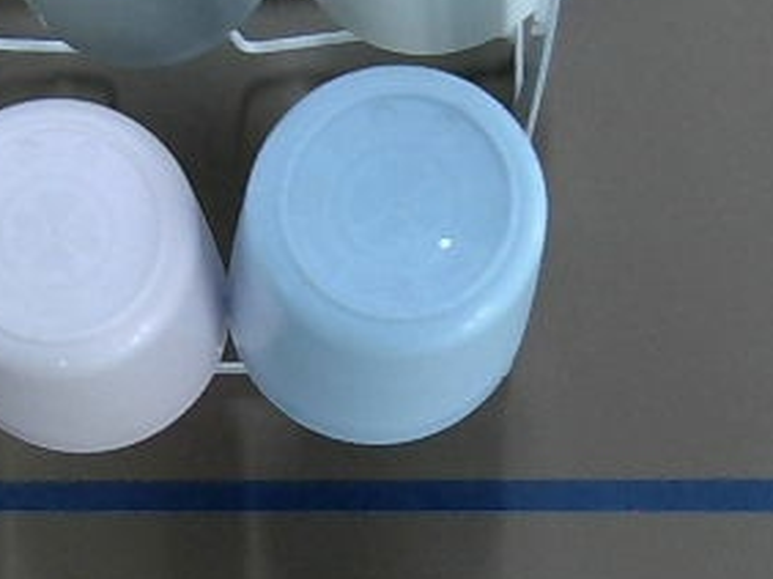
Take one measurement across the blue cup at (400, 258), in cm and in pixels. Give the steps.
Real span ≈ 5.7 cm
Endpoints: (243, 219), (533, 291)
Span in the image = √((533 − 243)² + (291 − 219)²) = 299 px
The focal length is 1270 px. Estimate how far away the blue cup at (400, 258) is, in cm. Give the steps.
Depth = focal length × real span / span in the image = 1270 × 5.7 / 299 = 24.2 cm
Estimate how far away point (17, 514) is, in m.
0.412
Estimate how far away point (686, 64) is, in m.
0.387
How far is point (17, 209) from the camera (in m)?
0.251
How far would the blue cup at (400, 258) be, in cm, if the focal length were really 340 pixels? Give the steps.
Depth = focal length × real span / span in the image = 340 × 5.7 / 299 = 6.5 cm
